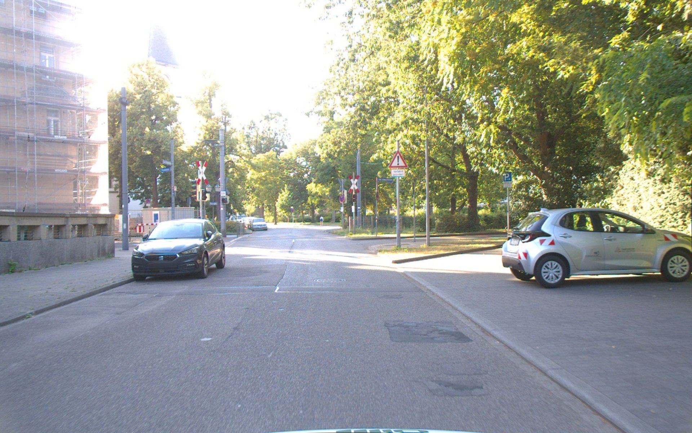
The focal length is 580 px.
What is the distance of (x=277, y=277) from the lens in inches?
566

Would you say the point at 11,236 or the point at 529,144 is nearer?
the point at 11,236

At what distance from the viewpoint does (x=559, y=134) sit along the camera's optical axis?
2484 centimetres

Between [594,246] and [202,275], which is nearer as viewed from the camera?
[594,246]

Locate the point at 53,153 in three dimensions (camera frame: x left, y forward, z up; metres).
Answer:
(19.00, 37.09, 3.60)

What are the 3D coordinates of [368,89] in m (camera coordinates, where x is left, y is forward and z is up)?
(-0.78, 27.63, 5.58)

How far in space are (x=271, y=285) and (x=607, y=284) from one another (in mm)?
6905

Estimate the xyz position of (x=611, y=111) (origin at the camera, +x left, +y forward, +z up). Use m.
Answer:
(-4.50, 10.07, 1.67)

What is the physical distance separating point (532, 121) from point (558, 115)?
1022mm

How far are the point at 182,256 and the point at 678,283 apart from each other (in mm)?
10746

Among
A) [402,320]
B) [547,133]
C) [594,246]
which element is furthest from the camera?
[547,133]

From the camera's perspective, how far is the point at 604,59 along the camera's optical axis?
968cm

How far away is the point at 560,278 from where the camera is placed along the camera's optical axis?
11.4m

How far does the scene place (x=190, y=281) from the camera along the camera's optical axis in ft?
46.0

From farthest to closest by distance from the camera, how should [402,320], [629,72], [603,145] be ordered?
[603,145]
[629,72]
[402,320]

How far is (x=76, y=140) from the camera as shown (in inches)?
1480

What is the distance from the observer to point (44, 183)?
37370 millimetres

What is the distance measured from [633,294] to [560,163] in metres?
15.8

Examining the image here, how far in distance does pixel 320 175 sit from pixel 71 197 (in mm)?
25367

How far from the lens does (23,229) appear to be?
52.5 ft

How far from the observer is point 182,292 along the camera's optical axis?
1203cm

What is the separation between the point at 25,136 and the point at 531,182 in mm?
29313

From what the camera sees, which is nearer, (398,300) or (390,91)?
(398,300)
